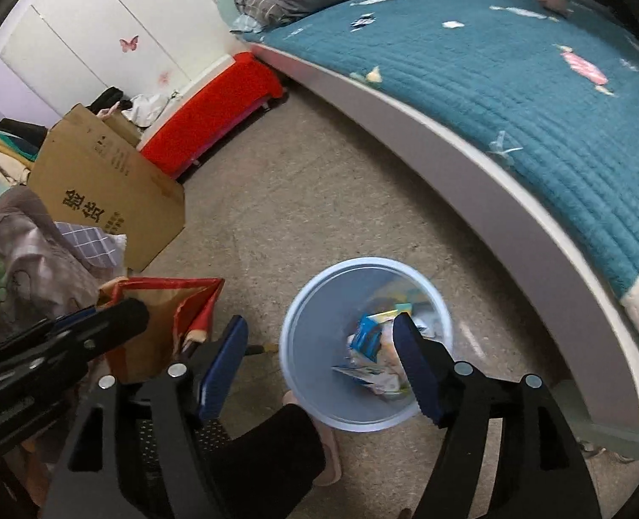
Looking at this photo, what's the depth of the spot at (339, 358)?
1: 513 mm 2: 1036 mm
1: 513 mm
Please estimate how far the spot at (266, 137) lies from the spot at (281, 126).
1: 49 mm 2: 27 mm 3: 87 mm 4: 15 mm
3: 87 mm
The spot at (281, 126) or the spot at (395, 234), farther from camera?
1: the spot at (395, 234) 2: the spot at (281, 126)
2: the spot at (281, 126)
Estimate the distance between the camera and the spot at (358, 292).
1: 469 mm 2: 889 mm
1: 469 mm
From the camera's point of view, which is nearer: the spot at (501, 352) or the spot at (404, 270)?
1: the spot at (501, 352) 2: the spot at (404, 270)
2: the spot at (404, 270)
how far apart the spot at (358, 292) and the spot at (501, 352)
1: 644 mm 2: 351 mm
2: 351 mm
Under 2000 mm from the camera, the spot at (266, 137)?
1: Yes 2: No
1: Yes
